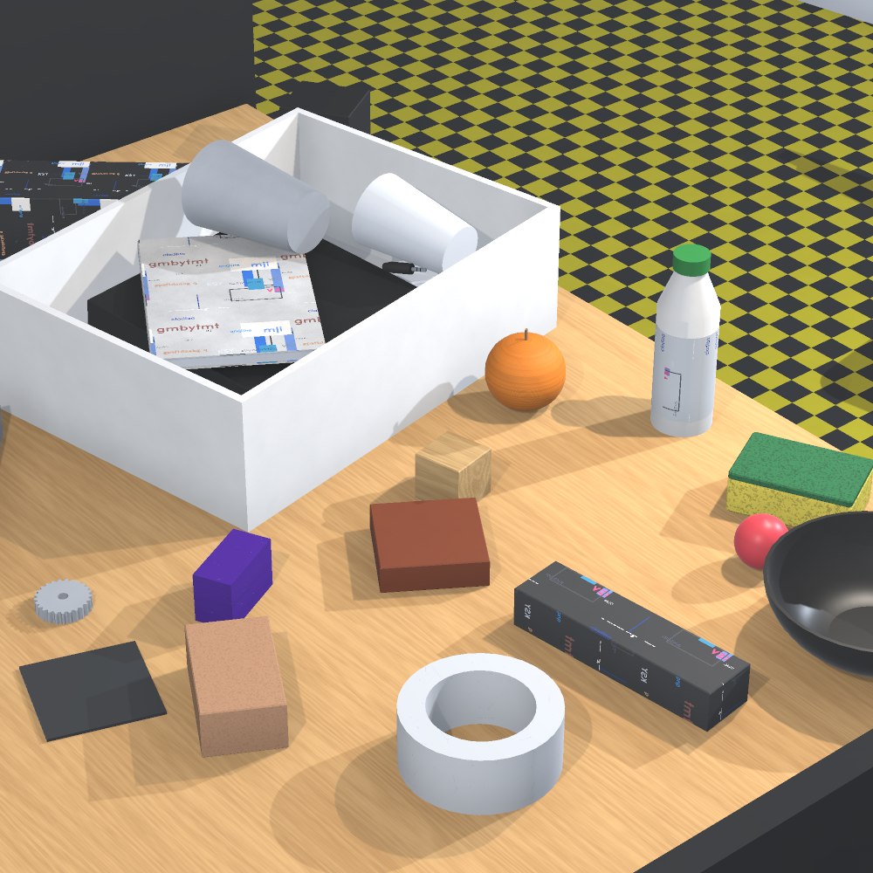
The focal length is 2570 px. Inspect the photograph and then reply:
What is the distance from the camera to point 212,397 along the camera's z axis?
195.5 cm

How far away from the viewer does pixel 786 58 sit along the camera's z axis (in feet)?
15.94

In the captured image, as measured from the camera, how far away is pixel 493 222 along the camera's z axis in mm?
2242

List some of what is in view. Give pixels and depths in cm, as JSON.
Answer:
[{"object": "box", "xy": [236, 686], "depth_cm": 178.0}, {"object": "block", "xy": [232, 577], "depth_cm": 188.1}]

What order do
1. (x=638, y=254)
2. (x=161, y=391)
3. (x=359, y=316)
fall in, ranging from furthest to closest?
(x=638, y=254)
(x=359, y=316)
(x=161, y=391)

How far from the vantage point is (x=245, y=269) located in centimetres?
215.8

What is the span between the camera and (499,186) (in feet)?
7.29

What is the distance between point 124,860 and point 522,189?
283.5 centimetres

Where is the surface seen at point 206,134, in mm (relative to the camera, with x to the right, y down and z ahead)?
(-230, -303, 2570)

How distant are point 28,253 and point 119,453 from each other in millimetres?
194

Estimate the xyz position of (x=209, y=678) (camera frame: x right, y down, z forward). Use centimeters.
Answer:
(-15.8, 16.9, 178.8)

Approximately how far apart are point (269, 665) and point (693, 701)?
29.8cm

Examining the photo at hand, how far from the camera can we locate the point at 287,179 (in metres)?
2.17

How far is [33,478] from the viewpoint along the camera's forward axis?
2.06 meters

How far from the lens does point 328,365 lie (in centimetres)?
200.6

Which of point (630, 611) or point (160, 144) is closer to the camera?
point (630, 611)

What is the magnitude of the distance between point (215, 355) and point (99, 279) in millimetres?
217

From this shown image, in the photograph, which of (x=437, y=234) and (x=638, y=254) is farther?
(x=638, y=254)
